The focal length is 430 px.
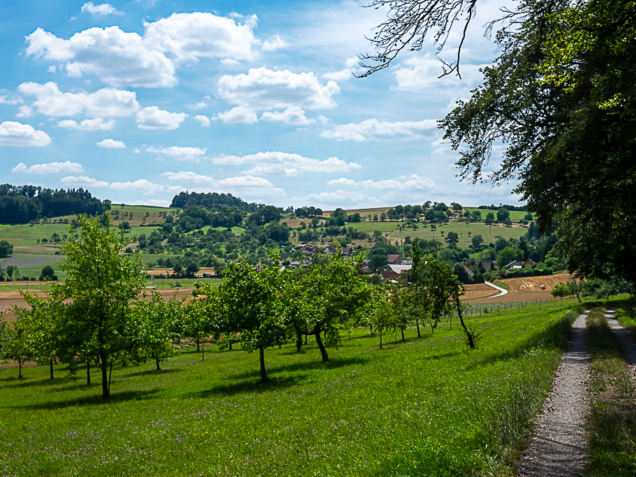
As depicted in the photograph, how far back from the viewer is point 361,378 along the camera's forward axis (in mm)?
21115

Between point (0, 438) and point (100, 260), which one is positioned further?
point (100, 260)

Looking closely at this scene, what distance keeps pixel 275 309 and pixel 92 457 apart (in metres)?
14.3

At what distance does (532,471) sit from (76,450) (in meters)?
13.4

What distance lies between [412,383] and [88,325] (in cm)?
1903

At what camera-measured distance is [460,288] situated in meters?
27.4

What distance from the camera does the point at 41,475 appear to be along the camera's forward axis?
1182 centimetres

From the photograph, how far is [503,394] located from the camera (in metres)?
10.2

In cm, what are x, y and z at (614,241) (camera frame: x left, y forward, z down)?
(-2082, 3017, 25)

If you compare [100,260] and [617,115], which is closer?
[617,115]

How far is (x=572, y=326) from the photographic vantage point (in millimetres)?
32735

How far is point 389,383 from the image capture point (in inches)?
716

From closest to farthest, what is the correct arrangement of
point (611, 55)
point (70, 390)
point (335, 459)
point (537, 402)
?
point (335, 459)
point (537, 402)
point (611, 55)
point (70, 390)

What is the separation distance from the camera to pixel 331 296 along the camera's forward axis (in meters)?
31.2

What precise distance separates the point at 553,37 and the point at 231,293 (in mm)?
20948

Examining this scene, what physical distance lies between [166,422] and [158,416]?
185 centimetres

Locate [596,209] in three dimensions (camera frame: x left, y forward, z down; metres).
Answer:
(-11.65, 18.00, -1.22)

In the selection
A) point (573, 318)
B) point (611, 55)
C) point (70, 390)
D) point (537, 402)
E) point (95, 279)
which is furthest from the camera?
point (573, 318)

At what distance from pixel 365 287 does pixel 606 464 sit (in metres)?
26.2

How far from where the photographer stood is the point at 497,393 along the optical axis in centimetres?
1030

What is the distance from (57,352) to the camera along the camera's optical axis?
85.1ft

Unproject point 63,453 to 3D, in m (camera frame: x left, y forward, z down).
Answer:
(7.83, 13.42, 6.61)

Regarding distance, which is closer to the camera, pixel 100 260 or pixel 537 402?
pixel 537 402
